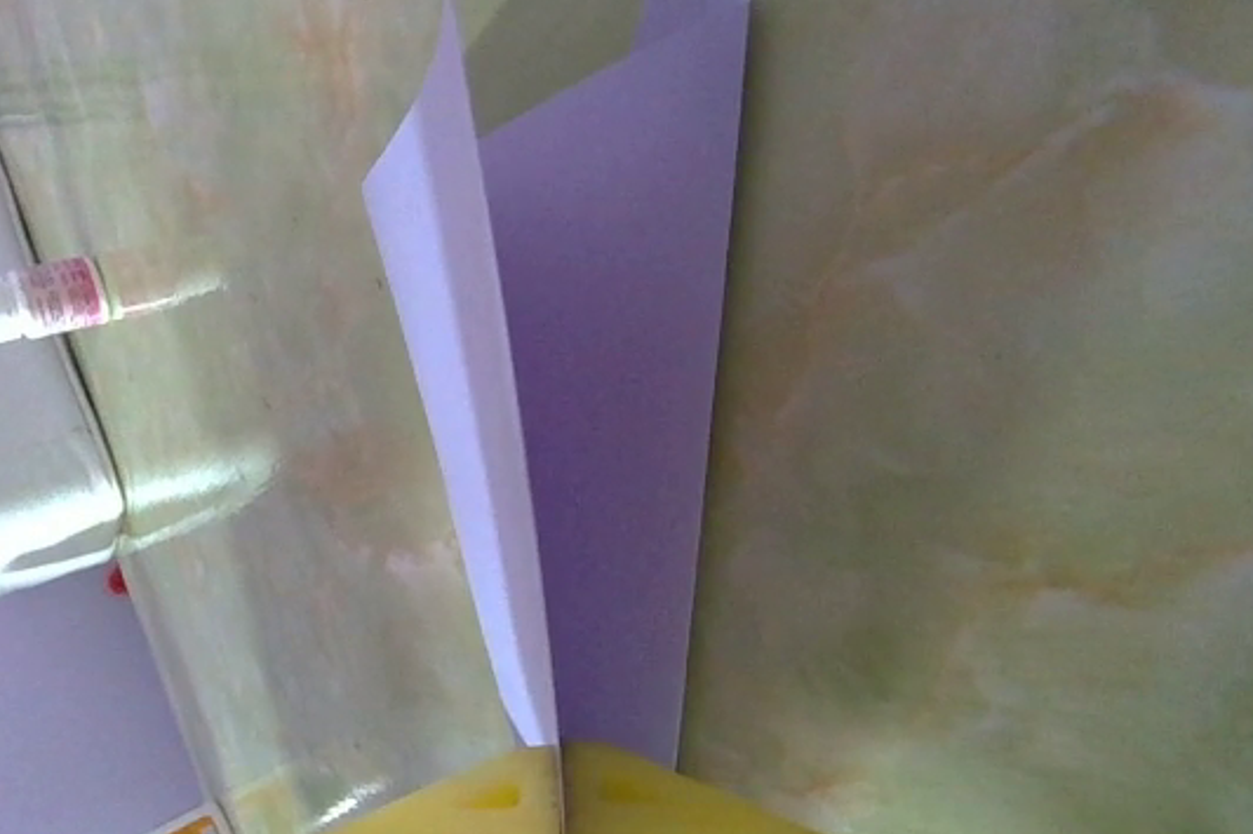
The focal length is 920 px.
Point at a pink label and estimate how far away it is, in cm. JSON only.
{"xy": [62, 292], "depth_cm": 37.4}
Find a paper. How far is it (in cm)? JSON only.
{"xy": [600, 222], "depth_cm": 9.2}
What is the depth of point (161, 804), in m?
0.695
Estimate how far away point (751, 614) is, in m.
0.109
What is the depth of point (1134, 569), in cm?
7.1
